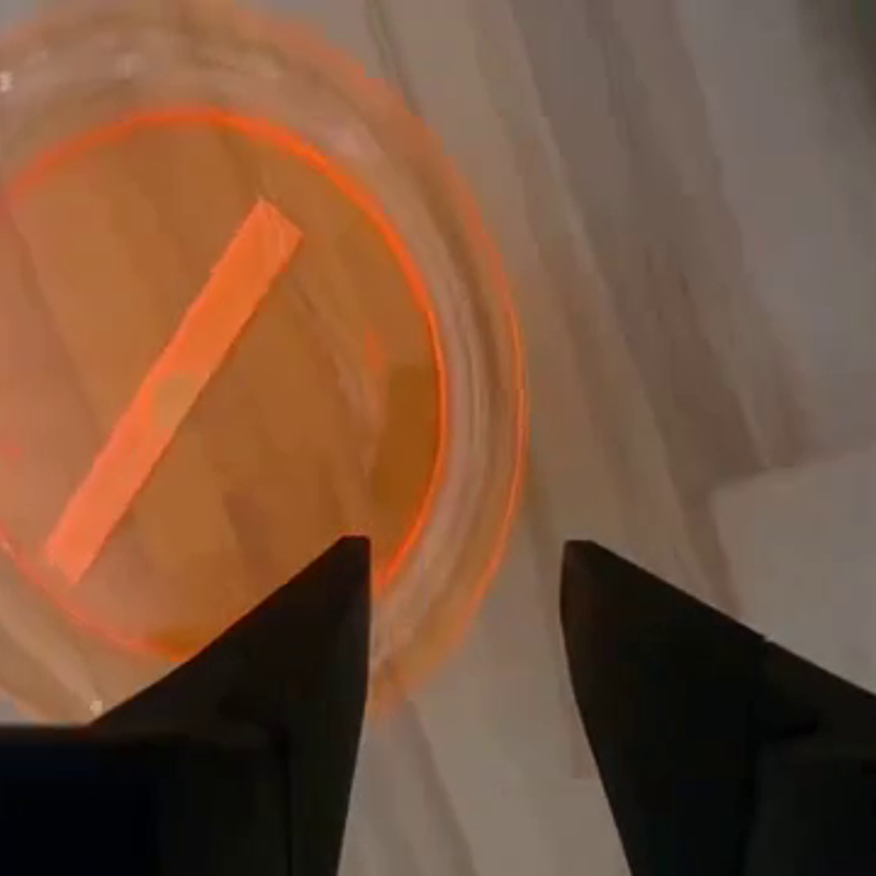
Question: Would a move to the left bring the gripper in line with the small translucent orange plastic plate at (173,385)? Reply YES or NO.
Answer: YES

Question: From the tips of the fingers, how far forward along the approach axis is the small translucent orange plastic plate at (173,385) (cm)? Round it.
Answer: About 7 cm

